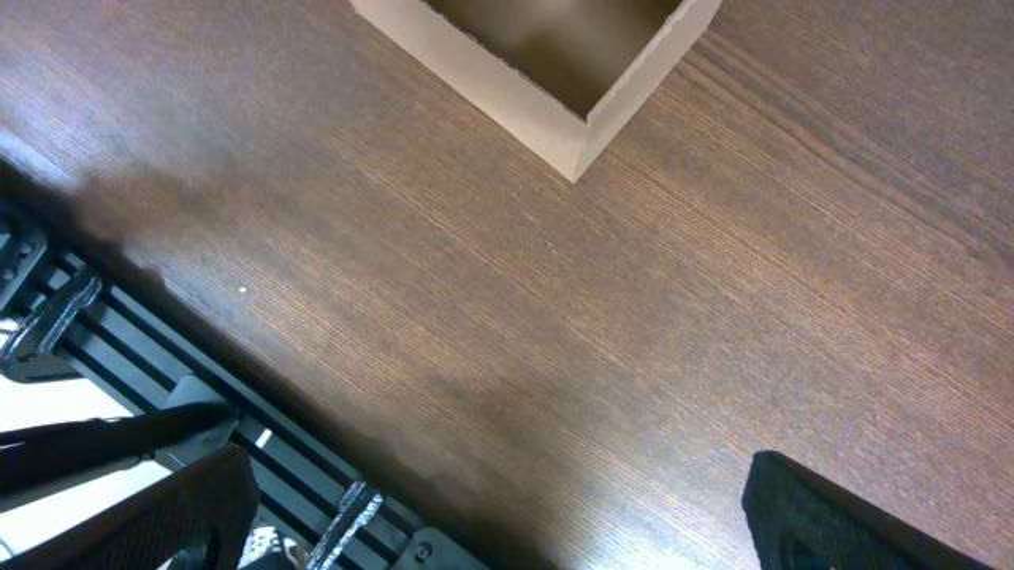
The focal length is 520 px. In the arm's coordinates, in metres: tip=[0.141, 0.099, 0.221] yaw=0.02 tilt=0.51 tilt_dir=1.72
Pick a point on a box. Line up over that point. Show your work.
Box: pixel (558, 64)
Going straight down, the gripper lands at: (528, 365)
Gap right in the image ≈ 0.019 m
Gap up in the image ≈ 0.198 m
Image right, in the arm's axes = (cos(yaw), sin(yaw)) = (cos(0.02), sin(0.02)) = (1.000, 0.020)
Image up, in the arm's axes = (-sin(yaw), cos(yaw)) = (-0.020, 1.000)
Move = gap right × image right + gap up × image up = 0.019 × (1.000, 0.020) + 0.198 × (-0.020, 1.000) = (0.015, 0.198) m
New position = tip + move = (0.141, 0.099) + (0.015, 0.198) = (0.156, 0.297) m
Distance to move = √(0.015² + 0.198²) = 0.199 m
Lined up to begin with (within 0.02 m)? 0.199 ≥ 0.02, so no
